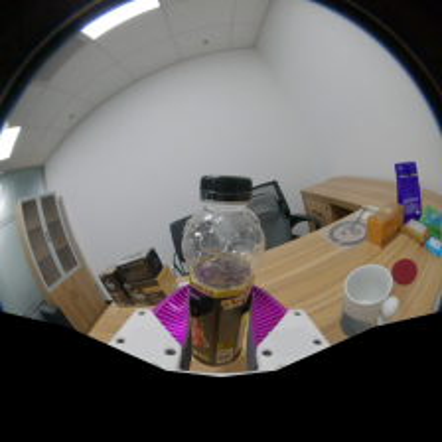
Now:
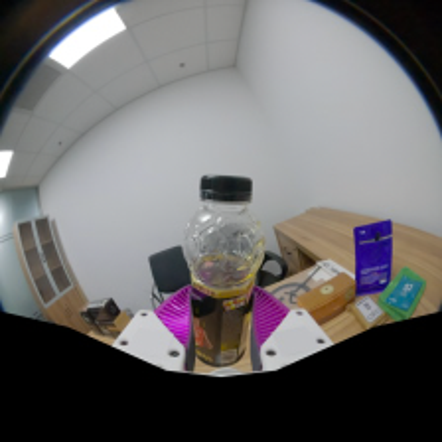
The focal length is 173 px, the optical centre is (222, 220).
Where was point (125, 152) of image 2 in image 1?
[143, 120]
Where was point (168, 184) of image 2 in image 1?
[191, 150]
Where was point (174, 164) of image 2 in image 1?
[197, 130]
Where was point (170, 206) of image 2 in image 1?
[193, 171]
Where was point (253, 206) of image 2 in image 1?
[276, 173]
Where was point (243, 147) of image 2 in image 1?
[266, 117]
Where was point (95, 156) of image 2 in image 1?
[110, 126]
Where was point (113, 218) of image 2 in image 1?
[129, 186]
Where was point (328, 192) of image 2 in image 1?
[349, 161]
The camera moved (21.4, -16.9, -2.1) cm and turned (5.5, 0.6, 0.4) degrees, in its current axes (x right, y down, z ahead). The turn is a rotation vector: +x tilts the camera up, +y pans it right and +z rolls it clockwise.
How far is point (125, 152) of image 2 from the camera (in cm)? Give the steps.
Same point in image 1: (143, 120)
Lens distortion: too large to triangulate
Depth: about 158.1 cm
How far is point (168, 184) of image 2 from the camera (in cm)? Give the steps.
Same point in image 1: (191, 150)
Lens distortion: too large to triangulate
Depth: about 162.7 cm
